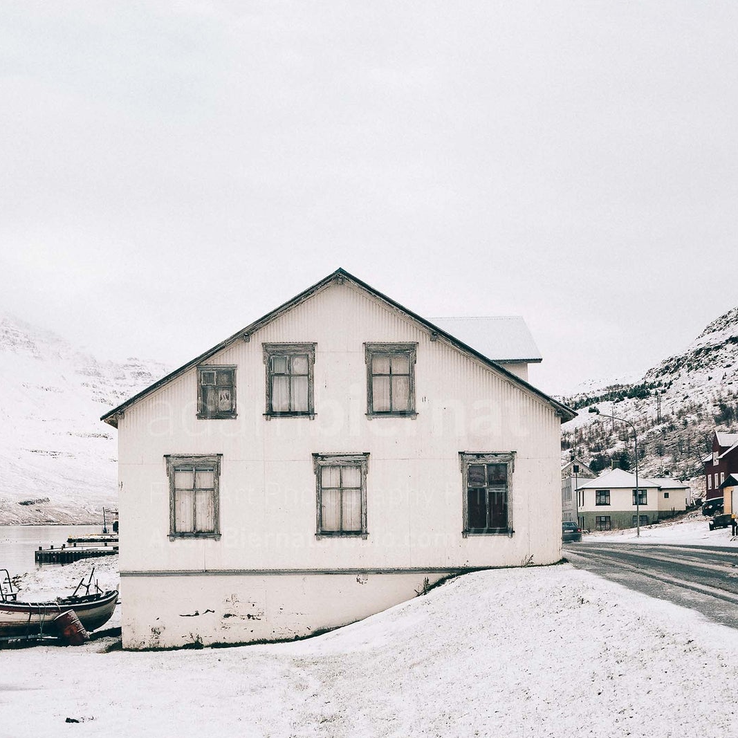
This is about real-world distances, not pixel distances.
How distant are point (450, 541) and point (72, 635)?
12427 mm

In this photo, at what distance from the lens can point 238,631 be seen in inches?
1014

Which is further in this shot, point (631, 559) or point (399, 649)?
point (631, 559)

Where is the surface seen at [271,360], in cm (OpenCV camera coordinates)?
(-298, -27, 2654)

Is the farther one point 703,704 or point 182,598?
point 182,598

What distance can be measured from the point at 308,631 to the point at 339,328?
9.14 meters

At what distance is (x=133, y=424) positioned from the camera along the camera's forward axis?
2634 centimetres

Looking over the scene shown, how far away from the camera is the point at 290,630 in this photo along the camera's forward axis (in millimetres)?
25842

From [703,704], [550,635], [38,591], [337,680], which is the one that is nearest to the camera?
[703,704]

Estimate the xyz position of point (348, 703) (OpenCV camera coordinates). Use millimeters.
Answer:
(-401, 6414, 16640)

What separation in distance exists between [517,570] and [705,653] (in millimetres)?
13613

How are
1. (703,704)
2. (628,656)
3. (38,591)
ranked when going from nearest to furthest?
(703,704), (628,656), (38,591)

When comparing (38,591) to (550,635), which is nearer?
(550,635)

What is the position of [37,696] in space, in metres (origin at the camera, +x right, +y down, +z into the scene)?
(-7.23, 7.13, 18.68)

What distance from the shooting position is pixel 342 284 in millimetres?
26862

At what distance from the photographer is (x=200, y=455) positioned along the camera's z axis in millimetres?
26077

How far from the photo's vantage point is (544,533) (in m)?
26.6

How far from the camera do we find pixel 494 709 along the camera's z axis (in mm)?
13100

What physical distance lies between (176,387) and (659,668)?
58.9 ft

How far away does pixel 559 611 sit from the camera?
17.3m

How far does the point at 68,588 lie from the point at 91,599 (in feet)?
79.2

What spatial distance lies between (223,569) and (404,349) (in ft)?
28.1

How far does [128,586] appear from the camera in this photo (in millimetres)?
25710
